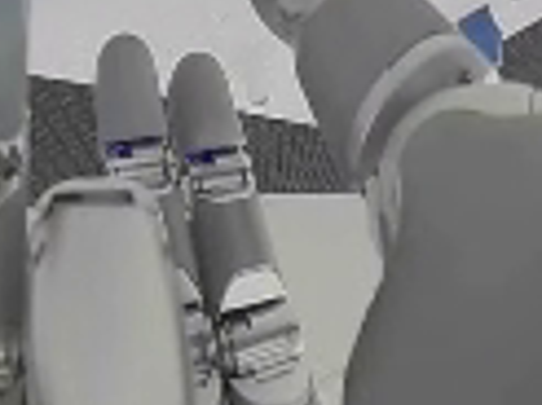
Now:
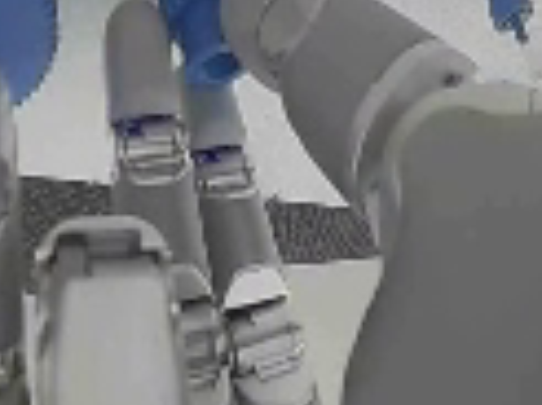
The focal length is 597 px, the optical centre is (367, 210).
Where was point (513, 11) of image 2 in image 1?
out of view
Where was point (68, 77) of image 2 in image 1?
out of view
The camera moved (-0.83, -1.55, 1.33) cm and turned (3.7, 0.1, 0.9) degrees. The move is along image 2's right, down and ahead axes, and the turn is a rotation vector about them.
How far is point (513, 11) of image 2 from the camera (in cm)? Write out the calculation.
Match in image 1: out of view, so can't triangulate
Estimated depth ~ 18.1 cm
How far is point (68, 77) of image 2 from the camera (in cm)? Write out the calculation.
Match in image 1: out of view, so can't triangulate
Estimated depth ~ 14.2 cm
